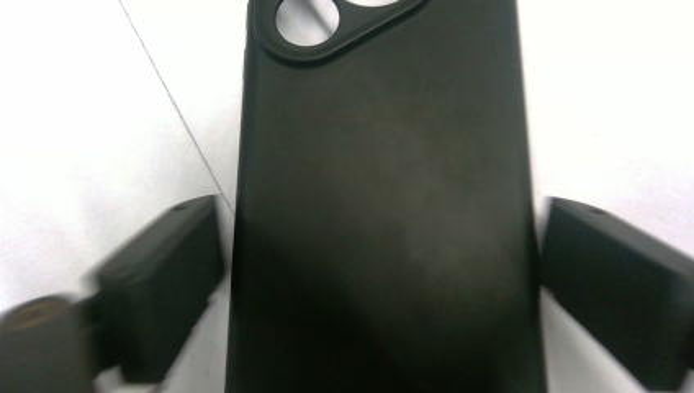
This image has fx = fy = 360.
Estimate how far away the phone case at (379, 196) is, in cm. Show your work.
Physical size ≈ 7.1 cm
Edges: (238, 196), (531, 196)
Size in pixels = 531 - 238 = 293 px
Distance from the camera = focal length * physical size / size in pixels = 360 * 7.1 / 293 = 8.7 cm
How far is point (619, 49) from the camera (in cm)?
10.8
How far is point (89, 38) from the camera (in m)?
0.11
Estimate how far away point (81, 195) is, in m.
0.10
